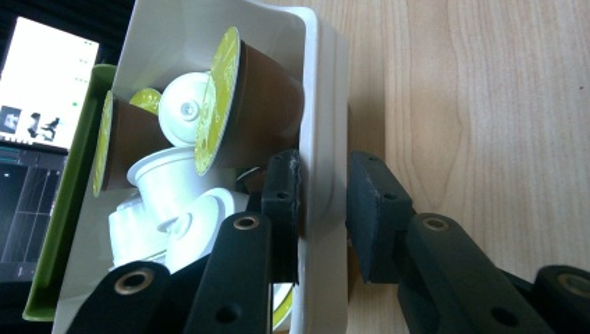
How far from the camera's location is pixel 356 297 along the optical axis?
143 mm

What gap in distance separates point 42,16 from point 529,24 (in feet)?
7.404

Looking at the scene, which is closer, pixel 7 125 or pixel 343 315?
pixel 343 315

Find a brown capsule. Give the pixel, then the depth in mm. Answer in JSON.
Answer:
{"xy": [265, 105], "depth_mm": 88}

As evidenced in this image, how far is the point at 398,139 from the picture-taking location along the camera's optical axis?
0.145 metres

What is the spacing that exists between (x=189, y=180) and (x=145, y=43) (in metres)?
0.073

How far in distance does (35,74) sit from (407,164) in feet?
7.362

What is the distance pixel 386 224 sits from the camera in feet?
0.240

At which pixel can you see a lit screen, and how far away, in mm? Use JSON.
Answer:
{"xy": [48, 89], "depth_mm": 1749}

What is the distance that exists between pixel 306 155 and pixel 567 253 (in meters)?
0.080

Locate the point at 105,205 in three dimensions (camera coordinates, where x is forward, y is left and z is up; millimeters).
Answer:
(188, 119, -24)

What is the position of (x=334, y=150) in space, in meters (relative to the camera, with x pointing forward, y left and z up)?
(0.099, -0.013, 0.005)

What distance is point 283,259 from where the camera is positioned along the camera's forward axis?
76 millimetres

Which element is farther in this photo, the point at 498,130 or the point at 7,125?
the point at 7,125

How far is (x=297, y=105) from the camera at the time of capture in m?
0.095

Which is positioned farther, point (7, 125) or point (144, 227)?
point (7, 125)

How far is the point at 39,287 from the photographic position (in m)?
0.160

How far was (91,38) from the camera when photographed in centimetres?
181.5

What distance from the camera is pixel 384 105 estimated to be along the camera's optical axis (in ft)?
0.513
